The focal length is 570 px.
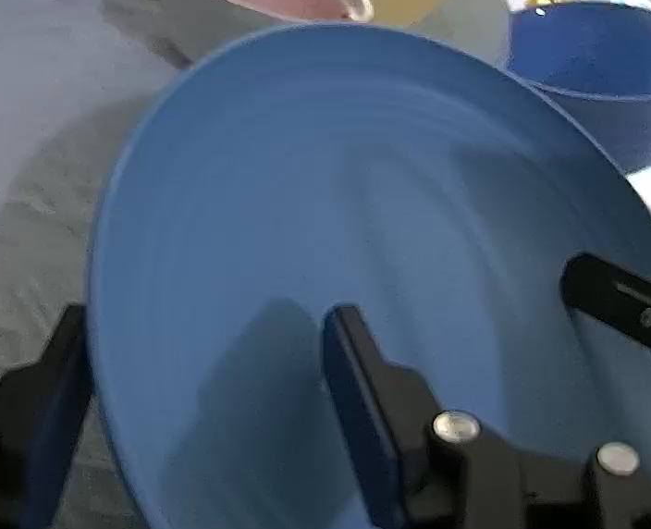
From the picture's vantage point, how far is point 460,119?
199 millimetres

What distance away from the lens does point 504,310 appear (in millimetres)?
179

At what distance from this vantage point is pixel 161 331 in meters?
0.115

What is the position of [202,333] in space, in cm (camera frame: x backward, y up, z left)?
(-12.4, -1.6, 2.7)

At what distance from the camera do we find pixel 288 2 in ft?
1.062

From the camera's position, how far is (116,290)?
10.8 cm

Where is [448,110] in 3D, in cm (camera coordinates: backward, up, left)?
(-19.8, 5.4, -4.6)

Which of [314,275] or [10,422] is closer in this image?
[10,422]

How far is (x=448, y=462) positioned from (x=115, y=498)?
97mm

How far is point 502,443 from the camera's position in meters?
0.084

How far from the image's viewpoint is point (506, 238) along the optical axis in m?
0.191

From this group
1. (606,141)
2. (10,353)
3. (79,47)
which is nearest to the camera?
(10,353)

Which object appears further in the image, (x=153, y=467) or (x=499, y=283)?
(x=499, y=283)

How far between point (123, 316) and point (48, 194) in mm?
111

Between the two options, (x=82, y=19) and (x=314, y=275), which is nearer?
(x=314, y=275)

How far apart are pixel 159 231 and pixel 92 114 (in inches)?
5.40

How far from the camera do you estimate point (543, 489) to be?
0.081m

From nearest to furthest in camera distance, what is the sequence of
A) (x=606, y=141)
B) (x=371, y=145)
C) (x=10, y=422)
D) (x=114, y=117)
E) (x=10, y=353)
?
1. (x=10, y=422)
2. (x=10, y=353)
3. (x=371, y=145)
4. (x=114, y=117)
5. (x=606, y=141)

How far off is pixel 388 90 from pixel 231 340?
0.349ft

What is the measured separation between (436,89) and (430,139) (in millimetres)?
20

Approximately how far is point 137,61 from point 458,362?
0.219 metres

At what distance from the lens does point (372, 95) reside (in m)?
0.184

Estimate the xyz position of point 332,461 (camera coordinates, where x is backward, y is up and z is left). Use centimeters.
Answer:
(-12.5, -4.5, -0.3)
